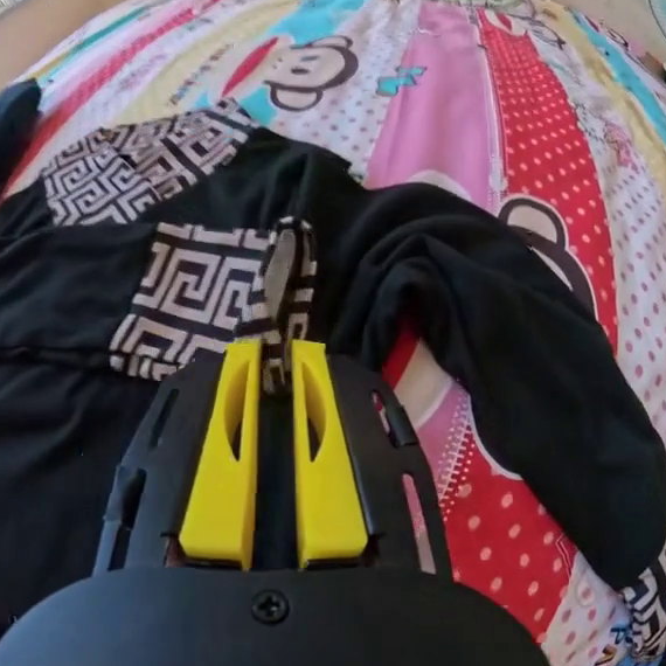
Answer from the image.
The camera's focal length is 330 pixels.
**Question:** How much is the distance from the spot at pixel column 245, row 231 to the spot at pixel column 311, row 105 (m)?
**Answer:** ~0.232 m

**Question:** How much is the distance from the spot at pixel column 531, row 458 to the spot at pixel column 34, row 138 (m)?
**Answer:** ~0.836 m

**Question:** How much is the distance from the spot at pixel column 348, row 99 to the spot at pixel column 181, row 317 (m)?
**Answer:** ~0.339 m

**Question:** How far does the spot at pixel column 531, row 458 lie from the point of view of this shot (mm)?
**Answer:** ~191 mm

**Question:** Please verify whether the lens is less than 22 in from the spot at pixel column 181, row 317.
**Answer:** yes

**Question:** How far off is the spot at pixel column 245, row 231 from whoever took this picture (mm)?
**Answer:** ~254 mm

